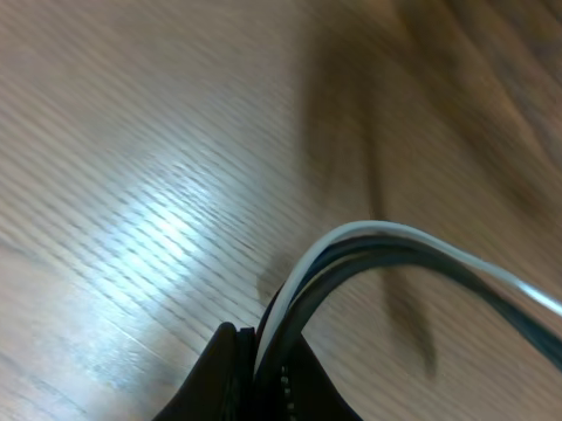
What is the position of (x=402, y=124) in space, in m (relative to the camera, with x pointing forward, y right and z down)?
(0.167, 0.052, -0.037)

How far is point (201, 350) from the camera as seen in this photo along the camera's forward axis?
0.200 meters

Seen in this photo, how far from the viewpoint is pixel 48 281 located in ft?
0.619

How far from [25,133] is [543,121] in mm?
229

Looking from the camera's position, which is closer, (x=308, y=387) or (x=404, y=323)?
(x=308, y=387)

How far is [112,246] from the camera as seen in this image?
7.20 inches

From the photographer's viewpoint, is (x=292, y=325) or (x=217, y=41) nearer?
(x=292, y=325)

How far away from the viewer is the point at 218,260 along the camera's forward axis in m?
0.185

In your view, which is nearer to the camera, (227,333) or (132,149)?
(227,333)

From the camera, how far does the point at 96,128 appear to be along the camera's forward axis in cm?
16.7

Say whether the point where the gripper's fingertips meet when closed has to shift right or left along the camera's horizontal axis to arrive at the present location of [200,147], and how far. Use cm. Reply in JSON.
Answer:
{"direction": "left", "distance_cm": 3.0}

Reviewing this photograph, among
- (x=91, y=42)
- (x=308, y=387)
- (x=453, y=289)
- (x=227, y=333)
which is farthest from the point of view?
(x=453, y=289)

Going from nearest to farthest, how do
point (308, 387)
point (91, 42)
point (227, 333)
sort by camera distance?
point (308, 387) < point (227, 333) < point (91, 42)

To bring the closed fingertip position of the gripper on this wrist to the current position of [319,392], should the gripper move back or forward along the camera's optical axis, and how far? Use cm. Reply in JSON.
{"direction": "back", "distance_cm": 3.3}

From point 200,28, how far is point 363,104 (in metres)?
0.075

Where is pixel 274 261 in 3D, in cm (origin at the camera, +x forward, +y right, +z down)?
(18.5, -0.4, 2.5)

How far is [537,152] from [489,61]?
0.046 meters

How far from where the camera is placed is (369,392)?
208 mm

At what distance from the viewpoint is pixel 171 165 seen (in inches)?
6.76

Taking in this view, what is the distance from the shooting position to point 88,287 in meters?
0.189

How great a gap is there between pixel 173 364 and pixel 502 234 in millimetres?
178

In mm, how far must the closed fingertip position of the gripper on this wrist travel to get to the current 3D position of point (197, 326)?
111

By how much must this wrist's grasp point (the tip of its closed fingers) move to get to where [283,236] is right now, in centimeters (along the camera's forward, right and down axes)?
(8.7, 0.8, -2.1)

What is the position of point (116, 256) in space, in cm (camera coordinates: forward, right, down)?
(18.5, -8.2, 2.3)

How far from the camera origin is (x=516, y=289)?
0.190m

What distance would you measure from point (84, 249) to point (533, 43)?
219mm

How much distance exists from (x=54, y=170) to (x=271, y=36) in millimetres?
116
